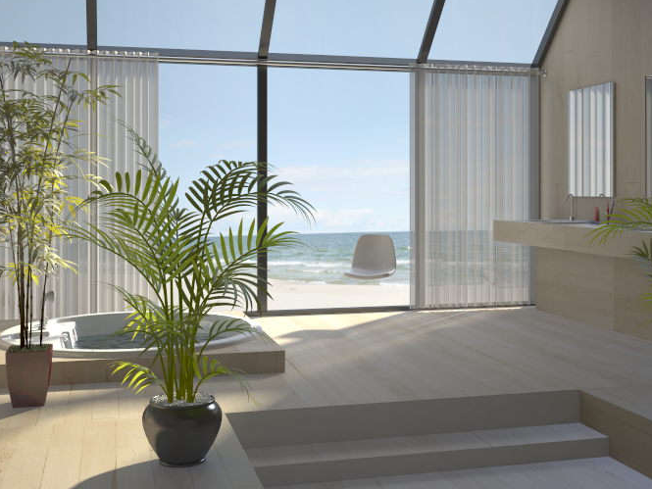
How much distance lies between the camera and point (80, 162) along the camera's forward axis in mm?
6642

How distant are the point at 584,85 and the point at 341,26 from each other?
1105cm

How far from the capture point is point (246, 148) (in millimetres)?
17290

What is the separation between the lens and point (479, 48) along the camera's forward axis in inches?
682

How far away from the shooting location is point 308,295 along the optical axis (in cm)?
1764

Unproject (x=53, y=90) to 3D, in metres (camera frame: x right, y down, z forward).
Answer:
(-2.06, -1.16, 6.54)

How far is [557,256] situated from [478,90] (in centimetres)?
155

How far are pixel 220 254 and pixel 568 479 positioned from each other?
13.8 m

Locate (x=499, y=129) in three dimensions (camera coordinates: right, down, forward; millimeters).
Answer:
(1509, -997, 7468)

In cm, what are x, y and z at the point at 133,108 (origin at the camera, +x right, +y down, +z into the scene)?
(-149, -106, 669)

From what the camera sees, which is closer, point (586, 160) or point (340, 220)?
point (586, 160)

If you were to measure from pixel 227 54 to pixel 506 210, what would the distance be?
2.73m

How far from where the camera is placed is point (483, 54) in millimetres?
17321

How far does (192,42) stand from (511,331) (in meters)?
12.2

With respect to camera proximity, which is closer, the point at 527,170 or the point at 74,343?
the point at 74,343

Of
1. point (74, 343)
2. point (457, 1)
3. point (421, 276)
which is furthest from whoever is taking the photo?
point (457, 1)

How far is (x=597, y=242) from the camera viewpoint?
581cm

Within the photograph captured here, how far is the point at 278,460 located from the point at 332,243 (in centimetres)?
1370

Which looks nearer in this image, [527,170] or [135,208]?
[135,208]

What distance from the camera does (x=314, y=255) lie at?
1761 cm

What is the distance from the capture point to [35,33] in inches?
624

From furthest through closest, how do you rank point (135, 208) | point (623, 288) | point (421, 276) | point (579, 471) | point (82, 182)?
point (421, 276)
point (82, 182)
point (623, 288)
point (579, 471)
point (135, 208)

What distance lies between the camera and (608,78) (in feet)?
21.5
